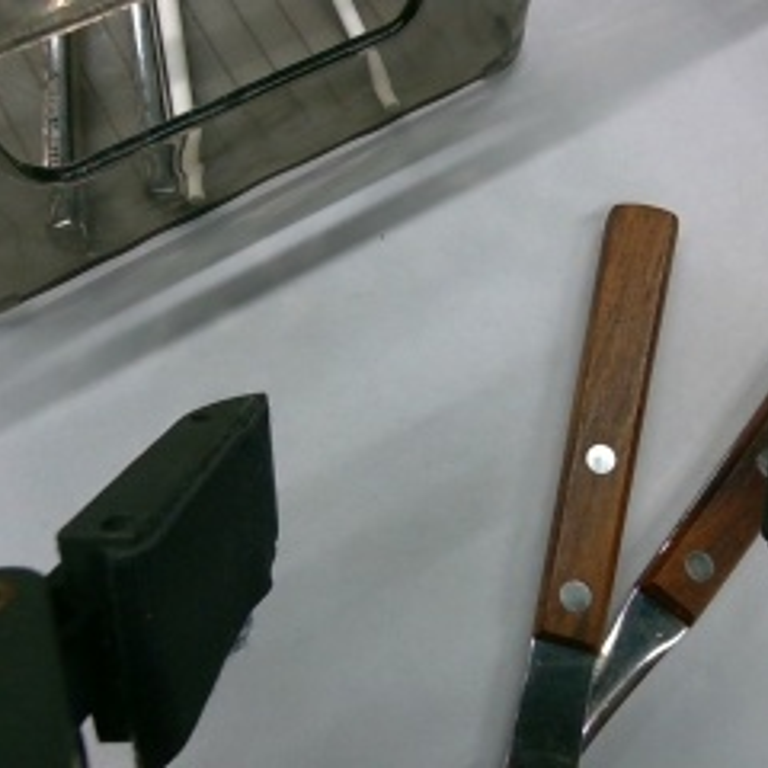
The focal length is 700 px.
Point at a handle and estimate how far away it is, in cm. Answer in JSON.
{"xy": [625, 308], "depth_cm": 15.2}
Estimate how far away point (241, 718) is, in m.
0.135
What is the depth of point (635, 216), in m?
0.158
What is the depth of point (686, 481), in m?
0.152
